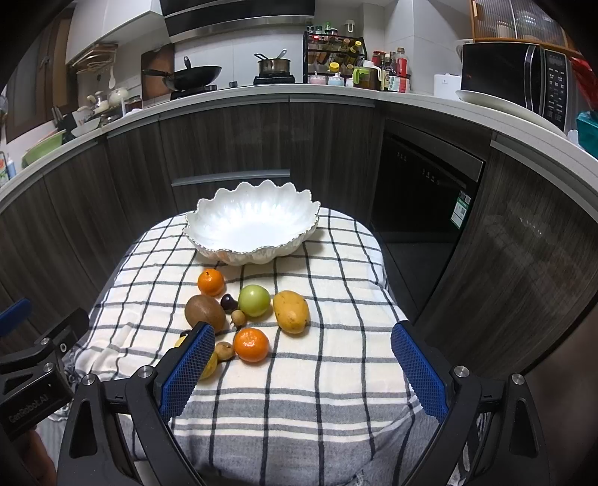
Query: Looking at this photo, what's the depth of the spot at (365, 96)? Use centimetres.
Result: 75 cm.
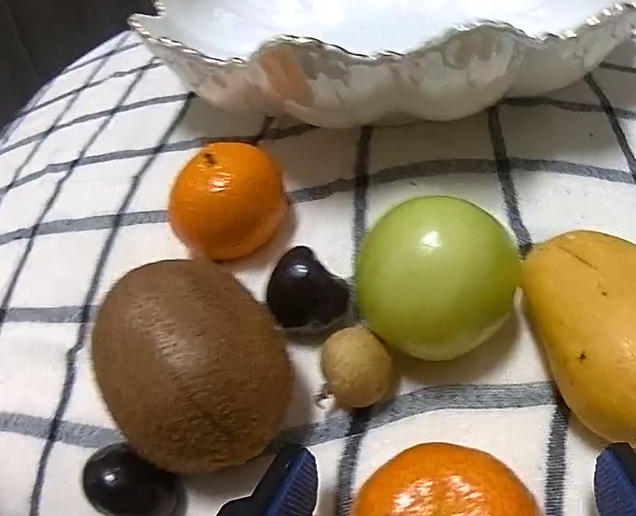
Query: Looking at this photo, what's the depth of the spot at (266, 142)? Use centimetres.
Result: 25 cm.
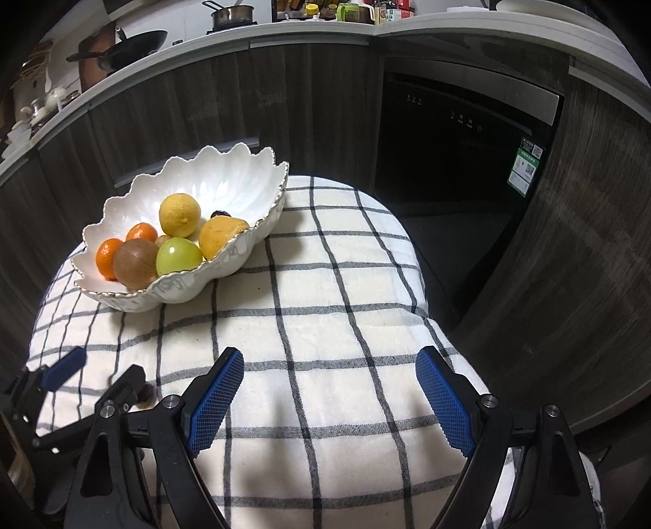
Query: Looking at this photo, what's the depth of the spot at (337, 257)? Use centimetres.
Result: 26 cm.
